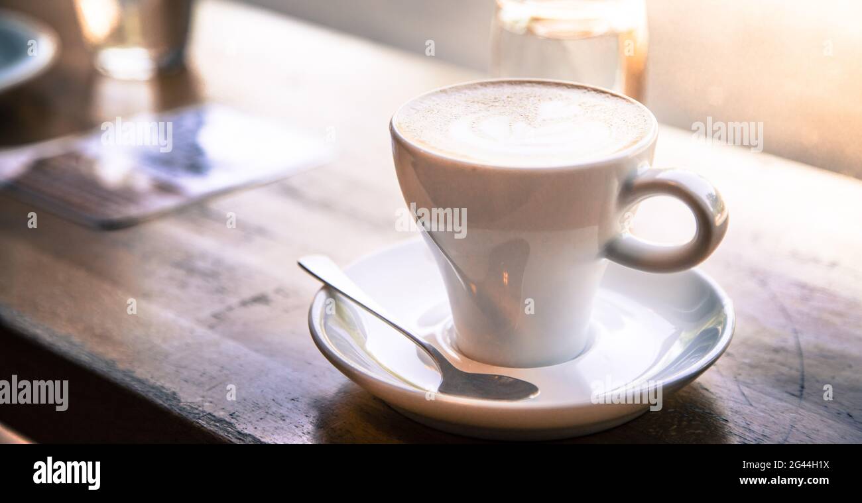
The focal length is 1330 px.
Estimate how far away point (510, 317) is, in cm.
46.8
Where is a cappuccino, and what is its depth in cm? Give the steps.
Pixel: (524, 124)
Edge pixels: (392, 121), (654, 124)
Apparent size = sqrt((654 - 392)^2 + (124 - 121)^2) = 262 px
Physical size ≈ 9.2 cm
Depth = focal length * physical size / apparent size = 1330 * 9.2 / 262 = 46.7 cm
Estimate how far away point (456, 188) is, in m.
0.438
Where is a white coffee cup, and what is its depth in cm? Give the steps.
Pixel: (542, 234)
Edge pixels: (431, 247), (726, 213)
Apparent size = sqrt((726 - 431)^2 + (247 - 213)^2) = 297 px
Physical size ≈ 10.0 cm
Depth = focal length * physical size / apparent size = 1330 * 10.0 / 297 = 44.8 cm
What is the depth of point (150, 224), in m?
0.637
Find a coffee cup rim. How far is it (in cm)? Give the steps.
Pixel: (569, 166)
Edge pixels: (388, 124), (658, 132)
Apparent size = sqrt((658 - 388)^2 + (132 - 124)^2) = 270 px
Physical size ≈ 9.0 cm
Depth = focal length * physical size / apparent size = 1330 * 9.0 / 270 = 44.3 cm
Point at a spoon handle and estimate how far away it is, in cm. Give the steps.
Pixel: (353, 293)
Edge pixels: (304, 256), (436, 355)
Apparent size = sqrt((436 - 304)^2 + (355 - 256)^2) = 165 px
Physical size ≈ 6.2 cm
Depth = focal length * physical size / apparent size = 1330 * 6.2 / 165 = 50.0 cm
